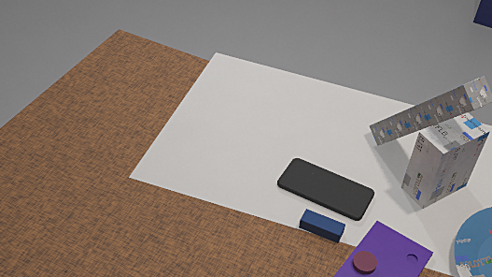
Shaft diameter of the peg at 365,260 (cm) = 3.4
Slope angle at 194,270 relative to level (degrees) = 0
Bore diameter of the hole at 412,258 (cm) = 1.7
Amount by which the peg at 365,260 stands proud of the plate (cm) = 0.9
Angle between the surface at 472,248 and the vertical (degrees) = 69
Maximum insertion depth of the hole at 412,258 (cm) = 0.4
